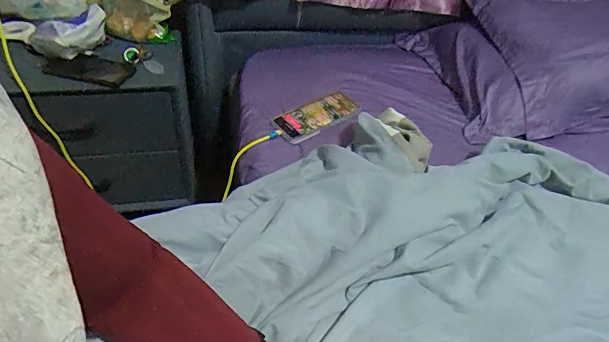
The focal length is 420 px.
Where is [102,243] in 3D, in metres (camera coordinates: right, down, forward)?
(-0.161, 0.058, 0.333)

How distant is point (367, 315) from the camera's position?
0.507m

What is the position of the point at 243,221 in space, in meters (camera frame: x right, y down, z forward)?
(-0.076, 0.062, 0.516)

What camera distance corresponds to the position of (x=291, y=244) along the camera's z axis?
488mm

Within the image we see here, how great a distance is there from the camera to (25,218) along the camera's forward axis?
19.5 cm

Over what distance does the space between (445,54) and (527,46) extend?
18.4 centimetres

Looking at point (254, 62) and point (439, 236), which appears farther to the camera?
point (254, 62)

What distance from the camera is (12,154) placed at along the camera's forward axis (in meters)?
0.190

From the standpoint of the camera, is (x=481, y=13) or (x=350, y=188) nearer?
(x=350, y=188)

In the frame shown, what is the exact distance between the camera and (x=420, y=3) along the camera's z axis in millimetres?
1034

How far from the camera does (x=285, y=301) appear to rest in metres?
0.496

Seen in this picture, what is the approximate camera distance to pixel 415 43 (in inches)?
40.16

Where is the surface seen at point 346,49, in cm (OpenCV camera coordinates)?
(10.9, -31.8, 108.9)

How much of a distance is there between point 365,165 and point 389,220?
9.0 cm

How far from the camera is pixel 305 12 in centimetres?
102.9

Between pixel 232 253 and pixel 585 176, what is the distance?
0.611m

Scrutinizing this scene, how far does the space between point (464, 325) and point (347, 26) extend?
0.790m

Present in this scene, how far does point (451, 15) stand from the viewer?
3.361 ft

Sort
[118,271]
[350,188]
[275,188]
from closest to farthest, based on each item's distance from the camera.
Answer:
[118,271] → [350,188] → [275,188]

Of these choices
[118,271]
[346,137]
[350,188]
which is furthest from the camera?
[346,137]

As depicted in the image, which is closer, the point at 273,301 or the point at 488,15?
the point at 273,301

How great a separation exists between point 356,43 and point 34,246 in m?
0.983

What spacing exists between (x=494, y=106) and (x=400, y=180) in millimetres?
353
